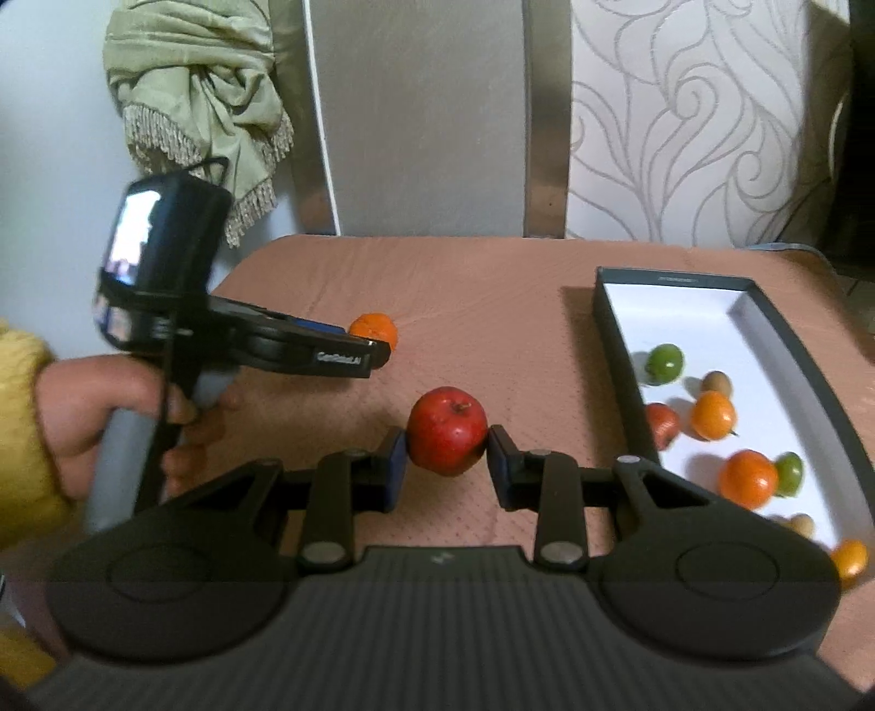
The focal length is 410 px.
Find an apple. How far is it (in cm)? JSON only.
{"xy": [448, 425], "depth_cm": 13.4}
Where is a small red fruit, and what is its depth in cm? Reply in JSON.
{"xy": [663, 420], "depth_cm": 21.5}
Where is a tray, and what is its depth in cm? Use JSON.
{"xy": [724, 324], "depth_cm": 32.7}
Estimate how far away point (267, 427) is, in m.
0.266
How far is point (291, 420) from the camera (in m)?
0.270
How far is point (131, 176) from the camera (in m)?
0.406
